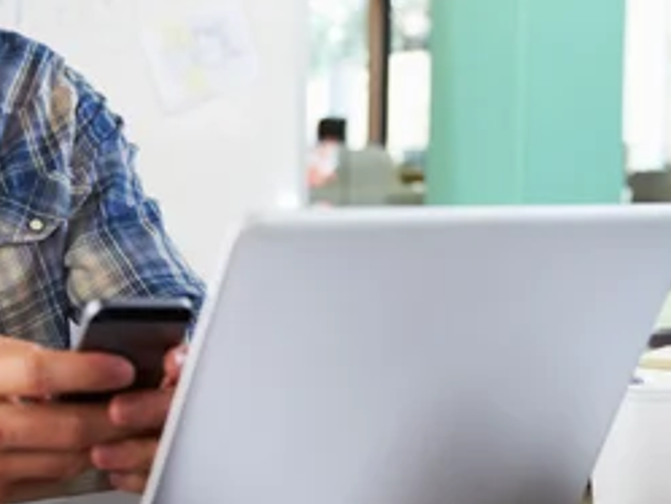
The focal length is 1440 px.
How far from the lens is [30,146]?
1.45 meters

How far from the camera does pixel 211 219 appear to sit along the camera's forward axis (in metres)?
2.95

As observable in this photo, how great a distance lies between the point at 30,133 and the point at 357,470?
0.84 m

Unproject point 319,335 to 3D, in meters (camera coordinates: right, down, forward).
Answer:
(-0.01, 0.04, 0.64)

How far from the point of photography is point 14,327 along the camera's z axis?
141cm

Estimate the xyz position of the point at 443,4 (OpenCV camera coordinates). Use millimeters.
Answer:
(238, -547, 3173)

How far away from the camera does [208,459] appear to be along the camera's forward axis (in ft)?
2.07

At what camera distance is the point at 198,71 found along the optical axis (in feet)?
9.43

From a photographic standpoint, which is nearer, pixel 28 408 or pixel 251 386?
pixel 251 386

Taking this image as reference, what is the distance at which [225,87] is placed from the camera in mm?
2921

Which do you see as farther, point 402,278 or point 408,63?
point 408,63

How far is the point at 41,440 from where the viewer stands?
749mm

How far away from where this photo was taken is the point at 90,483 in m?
0.99

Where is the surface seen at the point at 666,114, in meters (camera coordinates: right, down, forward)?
(1.72, -0.72, 7.55)

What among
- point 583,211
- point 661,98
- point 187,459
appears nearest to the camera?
point 187,459

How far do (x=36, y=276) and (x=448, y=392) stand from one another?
30.9 inches

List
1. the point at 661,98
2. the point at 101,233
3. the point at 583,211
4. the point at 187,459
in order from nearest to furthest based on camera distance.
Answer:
the point at 187,459, the point at 583,211, the point at 101,233, the point at 661,98

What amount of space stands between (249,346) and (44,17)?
6.99 ft

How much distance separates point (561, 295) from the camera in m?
0.75

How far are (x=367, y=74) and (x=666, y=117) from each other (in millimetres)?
2457

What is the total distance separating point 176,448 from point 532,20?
2.54m

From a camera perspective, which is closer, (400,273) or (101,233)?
(400,273)
